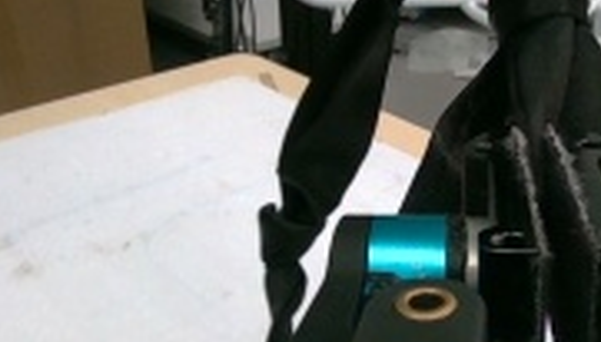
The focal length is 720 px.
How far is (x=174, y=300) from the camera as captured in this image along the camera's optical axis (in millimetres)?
428

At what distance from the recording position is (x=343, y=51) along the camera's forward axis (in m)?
0.173

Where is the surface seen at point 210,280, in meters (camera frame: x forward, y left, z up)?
(0.442, 0.049, -0.064)

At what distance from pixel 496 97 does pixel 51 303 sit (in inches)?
13.75

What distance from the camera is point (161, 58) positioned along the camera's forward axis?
2.470 m

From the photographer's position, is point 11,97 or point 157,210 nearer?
point 157,210

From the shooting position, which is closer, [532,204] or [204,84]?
[532,204]

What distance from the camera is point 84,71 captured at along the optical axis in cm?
219.3

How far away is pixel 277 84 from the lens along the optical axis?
0.743 m

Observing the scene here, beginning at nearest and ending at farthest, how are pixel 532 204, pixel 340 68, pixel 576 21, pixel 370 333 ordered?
pixel 370 333, pixel 532 204, pixel 576 21, pixel 340 68

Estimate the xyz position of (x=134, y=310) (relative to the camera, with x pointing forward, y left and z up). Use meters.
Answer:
(0.423, 0.087, -0.076)

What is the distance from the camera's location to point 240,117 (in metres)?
0.644

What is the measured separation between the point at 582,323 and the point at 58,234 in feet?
1.498

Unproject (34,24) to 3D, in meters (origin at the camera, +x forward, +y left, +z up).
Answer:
(2.057, 0.670, 0.382)

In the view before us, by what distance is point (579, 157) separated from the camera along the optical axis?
0.324 ft

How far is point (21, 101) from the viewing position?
210.0 centimetres

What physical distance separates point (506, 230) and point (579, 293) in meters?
0.011

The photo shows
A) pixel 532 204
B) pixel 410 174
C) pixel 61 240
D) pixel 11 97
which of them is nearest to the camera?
pixel 532 204

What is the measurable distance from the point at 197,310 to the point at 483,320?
364mm

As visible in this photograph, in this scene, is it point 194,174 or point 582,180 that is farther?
point 194,174

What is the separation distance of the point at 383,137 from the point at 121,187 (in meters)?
0.204

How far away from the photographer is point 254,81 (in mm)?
715

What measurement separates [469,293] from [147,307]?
1.228 ft
